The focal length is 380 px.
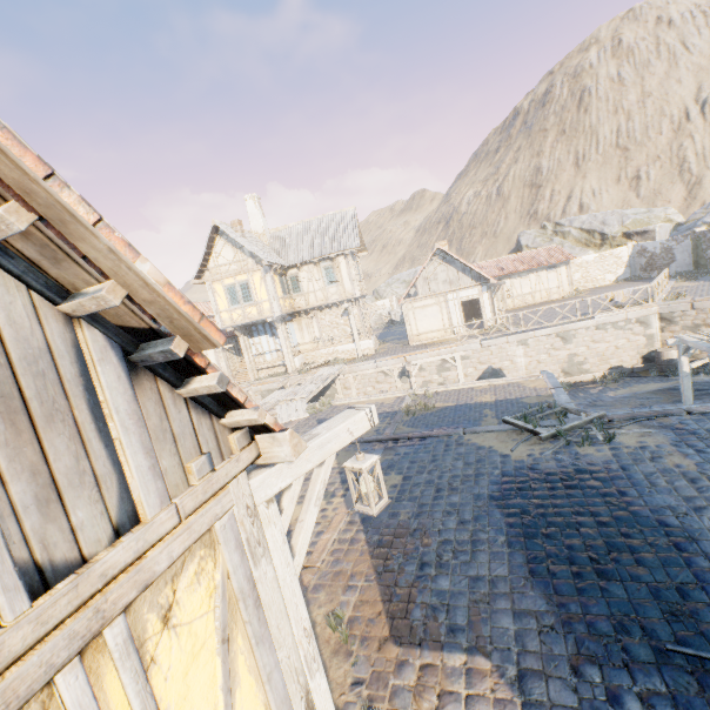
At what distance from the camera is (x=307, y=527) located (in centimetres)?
302

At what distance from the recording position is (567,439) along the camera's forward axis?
8.00 meters

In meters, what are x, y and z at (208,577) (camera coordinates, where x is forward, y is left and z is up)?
(2.15, 0.83, -1.27)

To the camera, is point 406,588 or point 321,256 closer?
point 406,588

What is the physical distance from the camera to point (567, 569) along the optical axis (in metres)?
4.79

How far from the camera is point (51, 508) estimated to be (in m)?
1.52

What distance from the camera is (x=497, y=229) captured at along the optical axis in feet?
224

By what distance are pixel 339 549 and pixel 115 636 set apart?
16.8ft

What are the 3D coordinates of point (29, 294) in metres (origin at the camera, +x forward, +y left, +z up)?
(1.58, 1.35, 0.25)

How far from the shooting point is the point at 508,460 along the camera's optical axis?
7.78 metres

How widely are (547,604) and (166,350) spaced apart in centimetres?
501

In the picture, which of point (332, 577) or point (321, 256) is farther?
point (321, 256)

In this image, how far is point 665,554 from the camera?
15.3ft

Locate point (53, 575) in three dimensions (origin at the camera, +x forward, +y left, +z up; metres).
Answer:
(1.49, 1.19, -0.87)

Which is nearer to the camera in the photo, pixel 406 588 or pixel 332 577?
pixel 406 588

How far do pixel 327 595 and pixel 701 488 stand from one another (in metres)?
5.81

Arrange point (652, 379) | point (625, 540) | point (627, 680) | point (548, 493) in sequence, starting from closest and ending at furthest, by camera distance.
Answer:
point (627, 680) → point (625, 540) → point (548, 493) → point (652, 379)

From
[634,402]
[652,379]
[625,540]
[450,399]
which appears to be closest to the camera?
[625,540]

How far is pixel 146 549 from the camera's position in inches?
71.3

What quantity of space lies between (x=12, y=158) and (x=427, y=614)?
550cm

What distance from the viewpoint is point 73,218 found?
1.39 m

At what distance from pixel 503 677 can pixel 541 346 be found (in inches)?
770

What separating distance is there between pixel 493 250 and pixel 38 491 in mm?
71453
